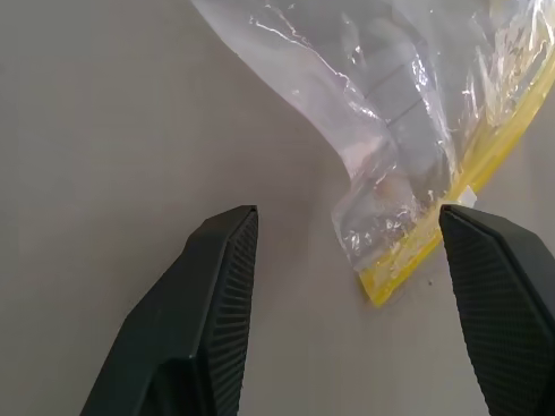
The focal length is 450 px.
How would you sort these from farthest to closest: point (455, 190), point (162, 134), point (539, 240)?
point (455, 190), point (162, 134), point (539, 240)

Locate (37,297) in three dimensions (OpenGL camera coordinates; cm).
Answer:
(-4.2, -1.6, -8.1)

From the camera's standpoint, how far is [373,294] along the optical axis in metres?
0.127

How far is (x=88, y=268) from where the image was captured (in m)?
0.085

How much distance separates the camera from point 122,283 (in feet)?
0.288

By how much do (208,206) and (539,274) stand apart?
6.7cm

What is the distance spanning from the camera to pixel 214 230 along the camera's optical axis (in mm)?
88

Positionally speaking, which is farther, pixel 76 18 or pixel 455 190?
pixel 455 190

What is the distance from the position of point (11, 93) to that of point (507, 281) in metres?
0.092

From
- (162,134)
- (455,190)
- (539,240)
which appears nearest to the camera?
(539,240)

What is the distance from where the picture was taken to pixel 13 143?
0.082 metres

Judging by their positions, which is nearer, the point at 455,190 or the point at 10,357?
the point at 10,357

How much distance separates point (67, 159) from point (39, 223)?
0.043 ft

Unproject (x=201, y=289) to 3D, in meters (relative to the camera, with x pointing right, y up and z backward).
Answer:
(-0.012, -0.012, -0.069)

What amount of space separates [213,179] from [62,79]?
1.42 inches

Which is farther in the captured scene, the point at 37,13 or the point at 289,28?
the point at 289,28

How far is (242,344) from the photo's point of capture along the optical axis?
0.265 ft

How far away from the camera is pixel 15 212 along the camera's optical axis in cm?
8.1

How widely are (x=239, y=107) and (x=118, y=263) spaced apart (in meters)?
0.045

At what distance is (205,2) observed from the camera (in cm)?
9.9

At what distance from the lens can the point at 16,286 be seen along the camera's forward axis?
7.9cm

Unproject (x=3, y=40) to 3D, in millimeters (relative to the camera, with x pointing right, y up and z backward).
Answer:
(-51, 31, -83)

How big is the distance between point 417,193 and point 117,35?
9.3 centimetres
